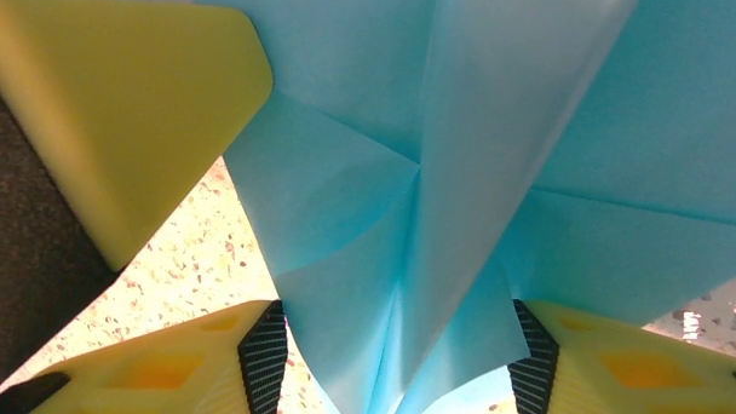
**Question:** Quick sanity check: is the light-blue paper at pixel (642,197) closer than 0.12 m to the end effector tips? (Y/N)
**Answer:** Y

